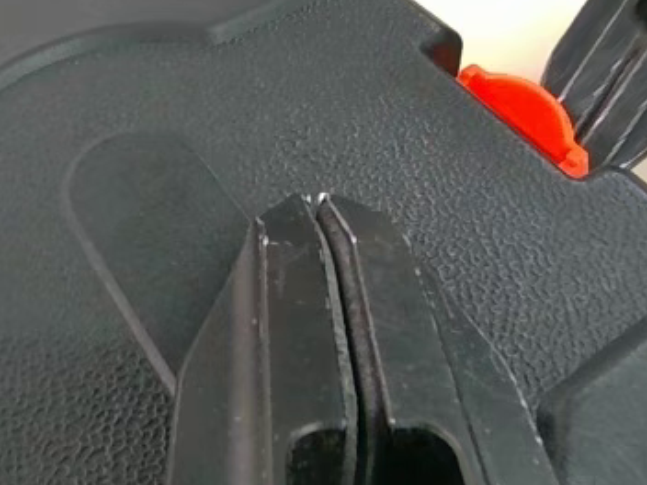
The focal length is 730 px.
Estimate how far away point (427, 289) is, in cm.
7.2
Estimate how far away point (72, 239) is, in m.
0.11
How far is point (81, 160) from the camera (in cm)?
12.0
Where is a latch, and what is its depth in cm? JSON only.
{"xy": [519, 105], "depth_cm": 12.9}
